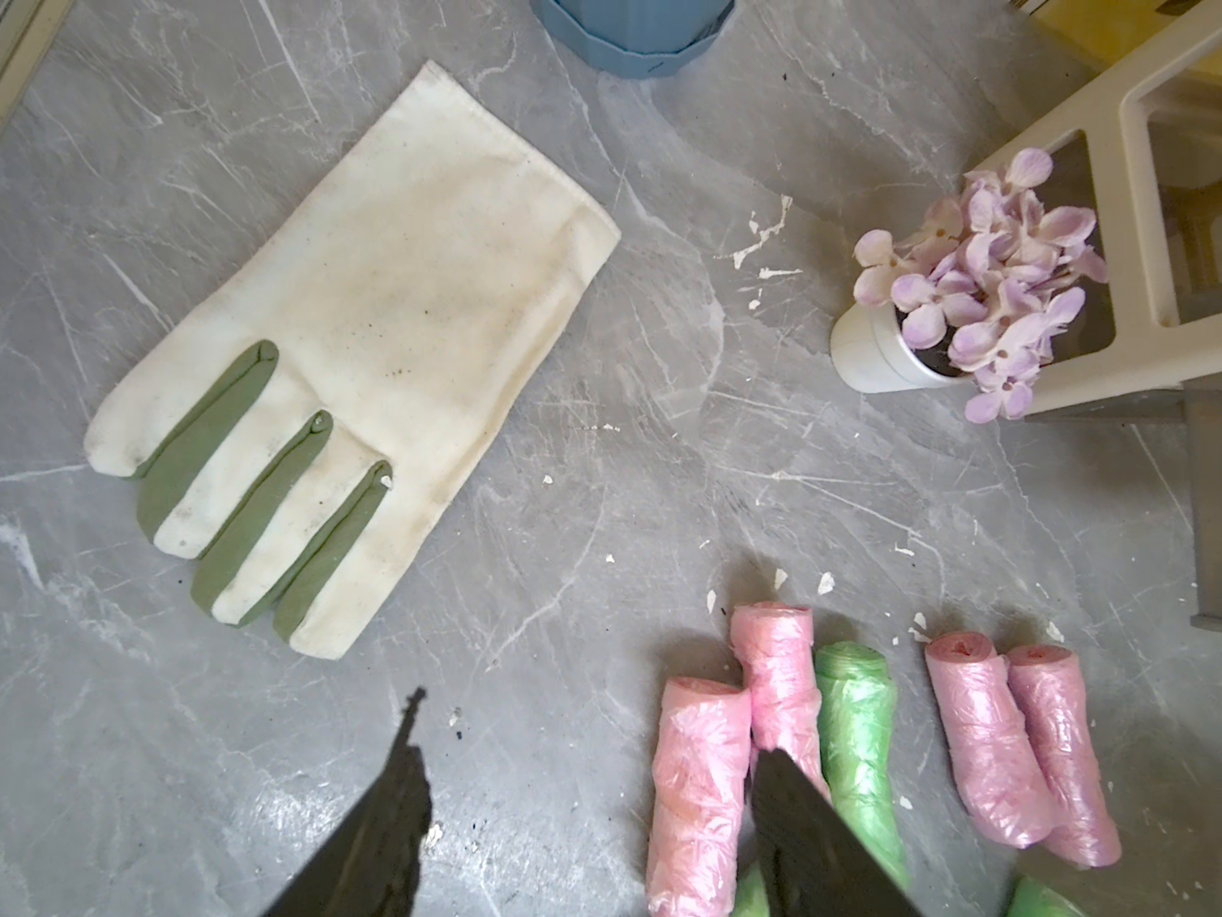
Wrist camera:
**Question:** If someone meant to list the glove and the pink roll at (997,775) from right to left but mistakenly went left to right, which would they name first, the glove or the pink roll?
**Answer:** the glove

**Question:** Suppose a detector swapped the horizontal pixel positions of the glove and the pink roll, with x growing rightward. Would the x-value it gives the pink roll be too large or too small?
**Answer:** too small

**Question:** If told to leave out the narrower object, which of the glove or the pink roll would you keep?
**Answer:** the glove

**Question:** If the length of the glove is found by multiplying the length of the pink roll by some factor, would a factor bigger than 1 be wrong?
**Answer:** no

